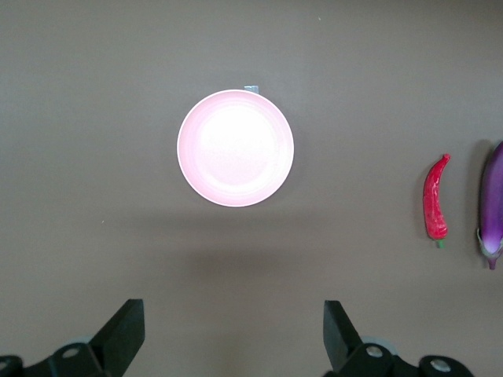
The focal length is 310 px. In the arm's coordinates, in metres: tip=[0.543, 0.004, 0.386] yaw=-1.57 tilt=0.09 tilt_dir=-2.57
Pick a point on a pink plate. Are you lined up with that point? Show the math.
Pink plate: pixel (234, 137)
Where the gripper would land: (237, 191)
Error right in the picture ~ -0.002 m
Error up in the picture ~ 0.096 m
Picture right, in the arm's axes = (cos(yaw), sin(yaw)) = (cos(-1.57), sin(-1.57)) = (0.001, -1.000)
Picture up, in the arm's axes = (-sin(yaw), cos(yaw)) = (1.000, 0.001)
Move = error right * picture right + error up * picture up = -0.002 * (0.001, -1.000) + 0.096 * (1.000, 0.001) = (0.096, 0.002) m
New position = tip + move = (0.543, 0.004) + (0.096, 0.002) = (0.639, 0.006) m
Distance to move = sqrt(0.096**2 + 0.002**2) = 0.096 m
Lined up (within 0.02 m)? 0.096 >= 0.02, so no
